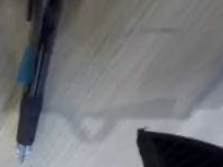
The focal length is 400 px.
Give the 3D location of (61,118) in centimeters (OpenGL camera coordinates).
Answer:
(-2.9, -2.1, -23.3)

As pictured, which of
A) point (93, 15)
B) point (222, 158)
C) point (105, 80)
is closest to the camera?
point (222, 158)

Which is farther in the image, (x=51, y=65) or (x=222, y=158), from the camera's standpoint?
(x=51, y=65)

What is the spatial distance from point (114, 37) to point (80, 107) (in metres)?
0.046

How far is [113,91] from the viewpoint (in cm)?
22.7

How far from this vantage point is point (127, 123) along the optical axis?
0.240 m

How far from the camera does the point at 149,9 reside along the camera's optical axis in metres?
0.205

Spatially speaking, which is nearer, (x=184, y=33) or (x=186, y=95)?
(x=184, y=33)

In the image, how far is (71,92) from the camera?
0.735ft

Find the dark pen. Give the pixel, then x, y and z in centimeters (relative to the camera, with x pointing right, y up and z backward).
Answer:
[41, 34], at (-3.4, 2.4, -19.3)

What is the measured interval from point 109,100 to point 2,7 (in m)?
0.079

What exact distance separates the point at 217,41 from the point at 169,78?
0.100ft

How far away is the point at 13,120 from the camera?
229 millimetres

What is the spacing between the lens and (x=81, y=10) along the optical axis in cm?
20.0

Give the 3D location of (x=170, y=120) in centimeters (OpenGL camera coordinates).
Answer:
(3.3, -2.2, -24.2)

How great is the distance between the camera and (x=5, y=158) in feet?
0.800

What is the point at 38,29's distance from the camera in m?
0.192

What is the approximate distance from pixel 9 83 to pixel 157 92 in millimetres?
83
